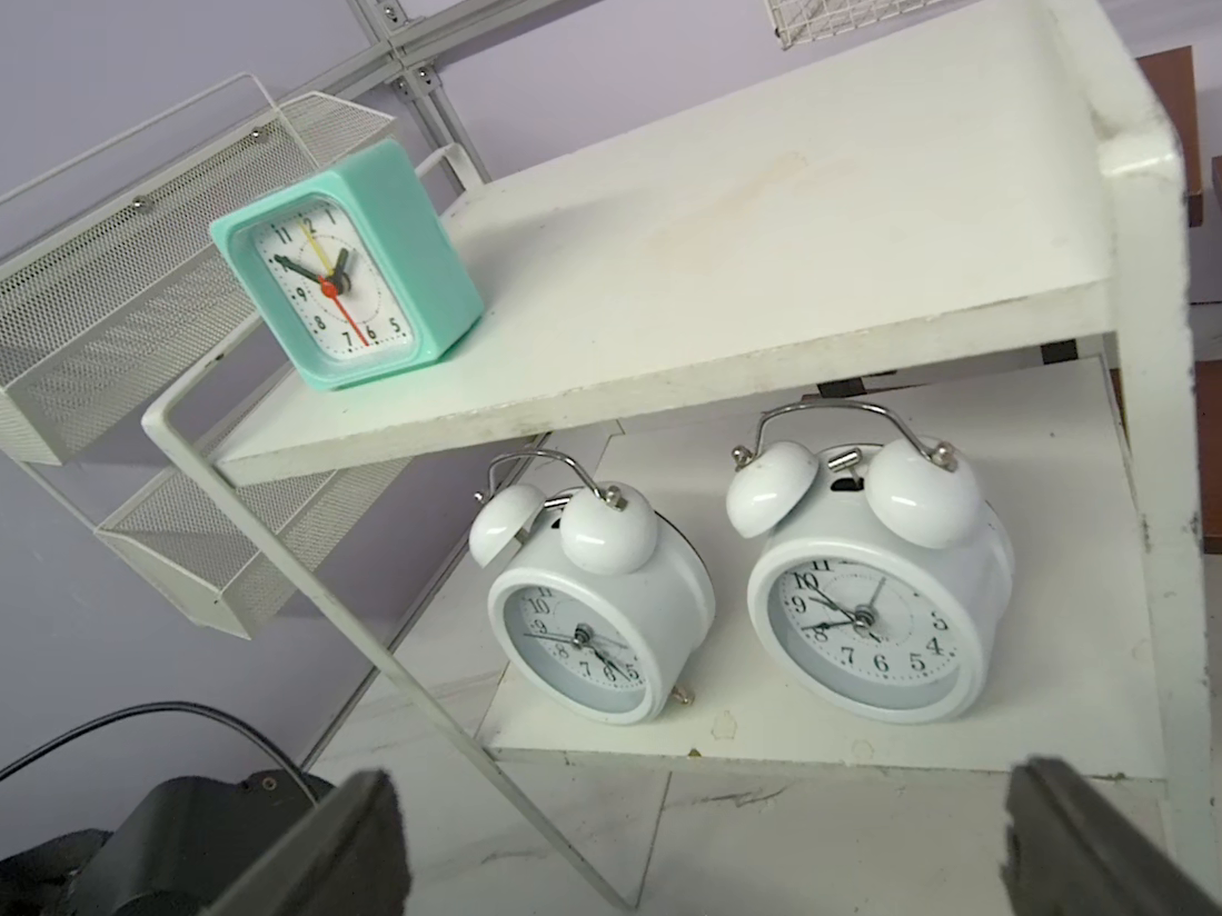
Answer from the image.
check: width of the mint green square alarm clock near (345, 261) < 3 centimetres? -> No.
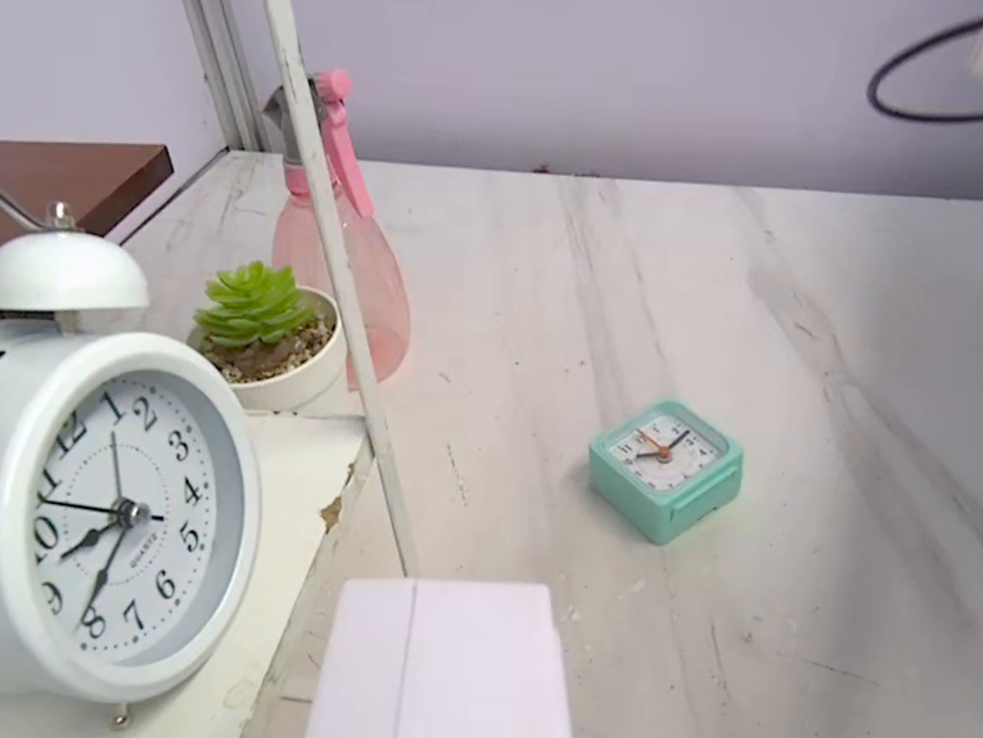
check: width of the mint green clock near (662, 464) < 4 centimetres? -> No.
